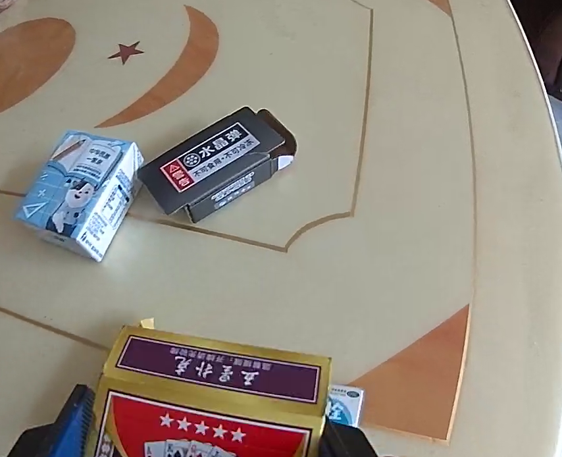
What depth does the camera see the spot at x=399, y=339 at? In centimeters, please. A rough figure will do.
~26 cm
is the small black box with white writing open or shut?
it's open at one end, with the flap sticking out.
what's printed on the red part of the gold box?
it has a row of five stars above some playing cards.
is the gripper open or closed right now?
open, around the gold box
From where the camera stands, is the spot at x=214, y=164 or the round cream table at pixel x=394, y=108 closer?
the spot at x=214, y=164
Let me know the depth of the spot at x=408, y=292. In centimeters, please. A rough figure will do.
~27 cm
what depth is the spot at x=389, y=432 at
In centimeters, please. A rough figure will do.
~23 cm
